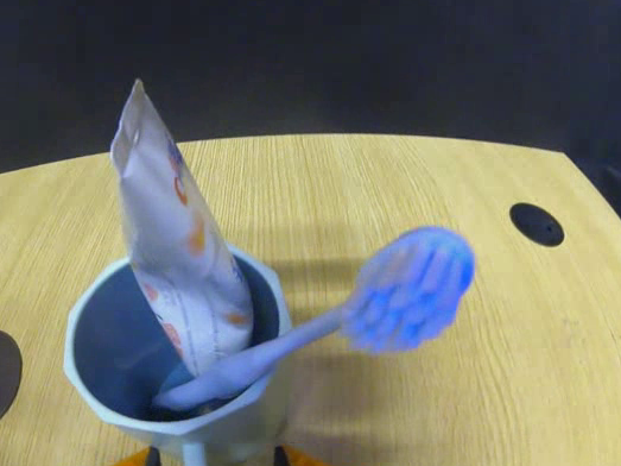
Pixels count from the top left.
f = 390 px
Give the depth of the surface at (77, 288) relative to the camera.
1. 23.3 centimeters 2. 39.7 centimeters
1.

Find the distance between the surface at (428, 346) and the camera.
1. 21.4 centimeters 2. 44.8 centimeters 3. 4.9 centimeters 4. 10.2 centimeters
1.

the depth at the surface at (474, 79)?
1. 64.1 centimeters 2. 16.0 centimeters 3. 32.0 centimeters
3.

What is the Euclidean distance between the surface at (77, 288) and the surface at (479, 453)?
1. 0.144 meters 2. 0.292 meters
2.

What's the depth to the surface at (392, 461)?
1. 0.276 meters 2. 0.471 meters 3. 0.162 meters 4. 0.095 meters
3.

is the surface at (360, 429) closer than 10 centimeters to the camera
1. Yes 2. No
2.

